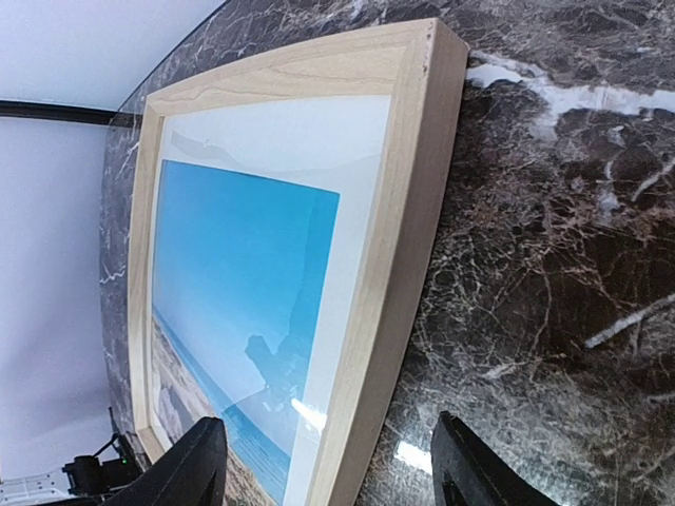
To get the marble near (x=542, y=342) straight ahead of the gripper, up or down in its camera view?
up
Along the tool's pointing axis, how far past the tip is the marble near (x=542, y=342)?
2 cm
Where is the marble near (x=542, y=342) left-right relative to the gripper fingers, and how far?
right 7 cm
